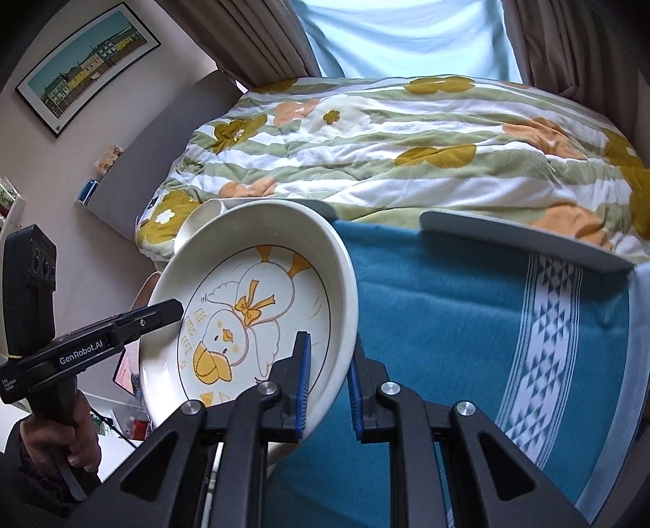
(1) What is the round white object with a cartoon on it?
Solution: A plate
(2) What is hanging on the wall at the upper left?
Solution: A framed picture of buildings is hanging on the wall.
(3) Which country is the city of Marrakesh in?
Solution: Morocco
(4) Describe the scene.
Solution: A bedroom is seen from above, with a bed covered in a floral quilt near a curtained window. In front are a cartoon plate and a blue cloth with a patterned white stripe, along with black gripper jaws. A hand holds a black handheld device at the left.
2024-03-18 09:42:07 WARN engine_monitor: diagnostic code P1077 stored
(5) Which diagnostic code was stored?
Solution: The stored diagnostic code was P1077.
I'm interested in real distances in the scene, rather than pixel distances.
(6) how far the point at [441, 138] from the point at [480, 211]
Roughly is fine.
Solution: 26 centimetres
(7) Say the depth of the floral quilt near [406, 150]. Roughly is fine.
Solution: 58 centimetres
